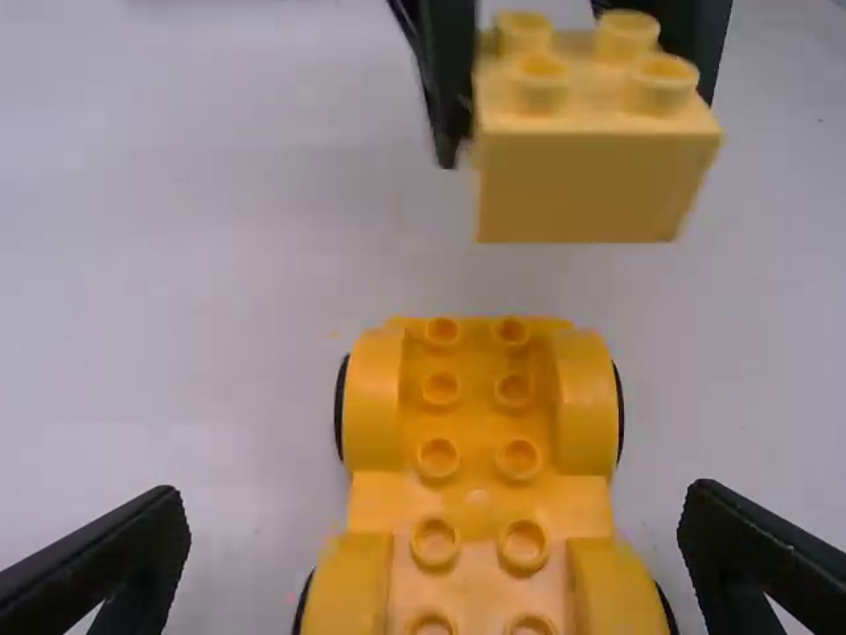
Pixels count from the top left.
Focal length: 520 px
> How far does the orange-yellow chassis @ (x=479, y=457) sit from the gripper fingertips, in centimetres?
approximately 1.7 cm
